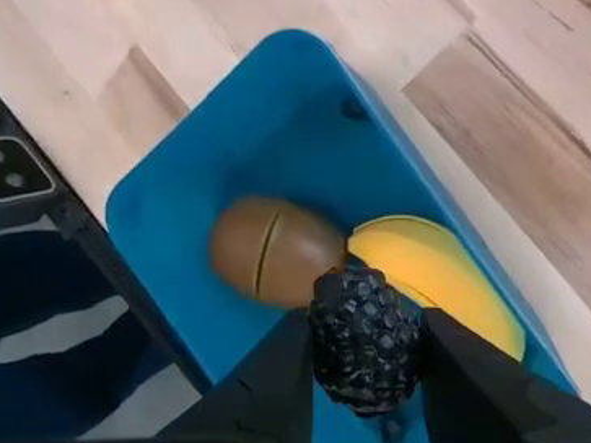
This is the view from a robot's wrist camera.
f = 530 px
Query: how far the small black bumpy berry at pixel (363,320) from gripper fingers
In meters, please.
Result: 0.016 meters in a straight line.
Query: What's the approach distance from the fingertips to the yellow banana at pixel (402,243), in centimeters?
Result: I'd say 11.6 centimeters.
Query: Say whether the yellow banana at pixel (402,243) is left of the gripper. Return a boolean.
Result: false
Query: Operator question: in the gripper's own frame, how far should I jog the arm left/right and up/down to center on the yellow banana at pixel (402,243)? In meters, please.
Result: Move the gripper 0.024 meters right and 0.025 meters down.
